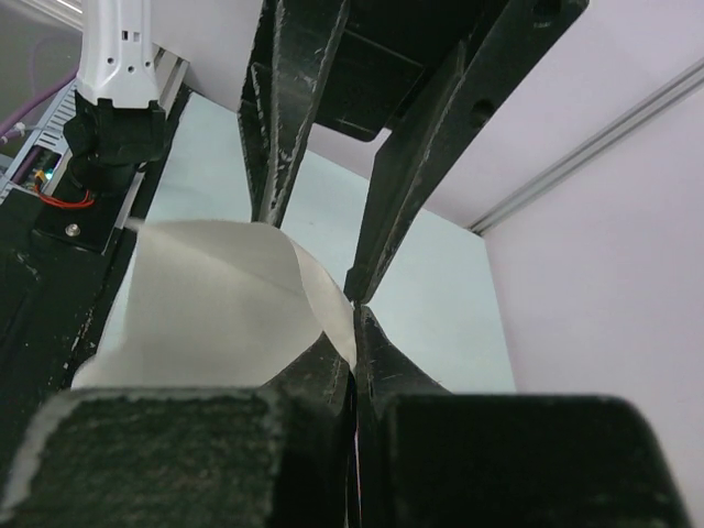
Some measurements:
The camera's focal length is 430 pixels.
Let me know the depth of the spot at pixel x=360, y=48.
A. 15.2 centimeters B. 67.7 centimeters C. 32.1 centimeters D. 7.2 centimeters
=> A
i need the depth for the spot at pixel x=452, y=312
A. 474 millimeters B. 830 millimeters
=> B
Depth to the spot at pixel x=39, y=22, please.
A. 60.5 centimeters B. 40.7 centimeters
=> A
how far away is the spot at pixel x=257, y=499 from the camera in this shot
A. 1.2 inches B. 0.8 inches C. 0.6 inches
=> A
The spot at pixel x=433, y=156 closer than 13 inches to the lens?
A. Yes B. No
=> A
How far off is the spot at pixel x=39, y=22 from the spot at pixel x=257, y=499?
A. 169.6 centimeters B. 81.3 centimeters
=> B
